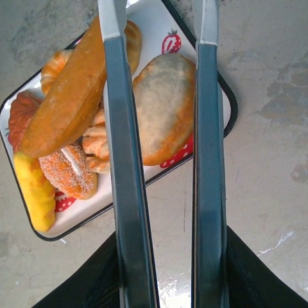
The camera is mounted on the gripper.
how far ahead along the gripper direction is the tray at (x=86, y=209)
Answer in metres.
Roughly 0.219 metres
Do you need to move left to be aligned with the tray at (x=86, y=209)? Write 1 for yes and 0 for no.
1
